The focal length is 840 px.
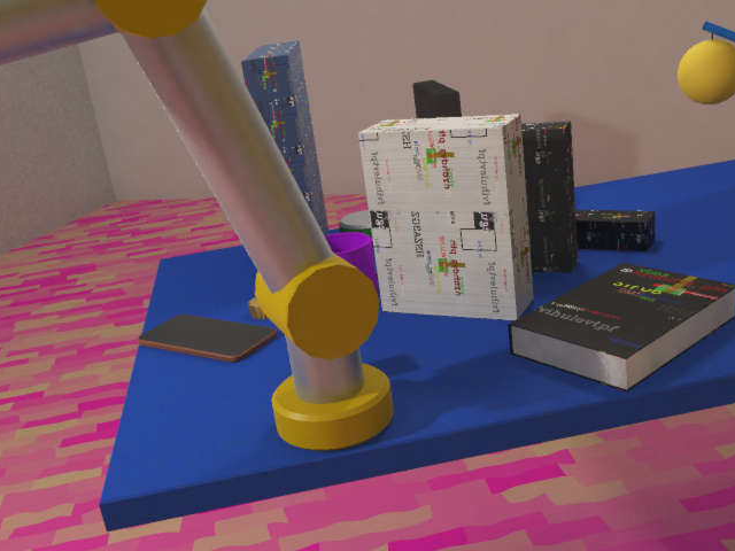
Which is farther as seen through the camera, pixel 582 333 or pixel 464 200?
pixel 464 200

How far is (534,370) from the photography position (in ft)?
2.617

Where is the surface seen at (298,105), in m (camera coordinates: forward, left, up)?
(1.056, 0.087, 0.214)

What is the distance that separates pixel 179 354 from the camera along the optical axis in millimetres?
944

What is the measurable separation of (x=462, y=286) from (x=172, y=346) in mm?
331

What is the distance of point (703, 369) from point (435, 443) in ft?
0.834

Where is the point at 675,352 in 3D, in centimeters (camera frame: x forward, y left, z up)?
(78.4, -28.7, -7.2)

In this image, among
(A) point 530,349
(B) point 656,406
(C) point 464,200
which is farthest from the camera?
(C) point 464,200

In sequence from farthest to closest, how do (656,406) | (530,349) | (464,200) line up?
(464,200) > (530,349) > (656,406)

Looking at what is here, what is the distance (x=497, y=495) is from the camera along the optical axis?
1.825 m

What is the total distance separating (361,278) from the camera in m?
0.680

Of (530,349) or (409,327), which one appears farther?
(409,327)

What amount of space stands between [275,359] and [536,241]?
0.352 metres

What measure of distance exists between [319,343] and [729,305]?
428mm

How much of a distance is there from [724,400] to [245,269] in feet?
2.208

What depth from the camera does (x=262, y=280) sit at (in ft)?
2.361

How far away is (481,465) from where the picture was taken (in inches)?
76.33

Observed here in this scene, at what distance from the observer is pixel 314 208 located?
3.592 ft

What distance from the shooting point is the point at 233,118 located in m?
0.617

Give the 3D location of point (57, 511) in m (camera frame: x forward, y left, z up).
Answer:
(1.994, 0.732, -0.558)

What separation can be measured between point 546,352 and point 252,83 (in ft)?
1.594

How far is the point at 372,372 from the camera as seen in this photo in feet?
2.495
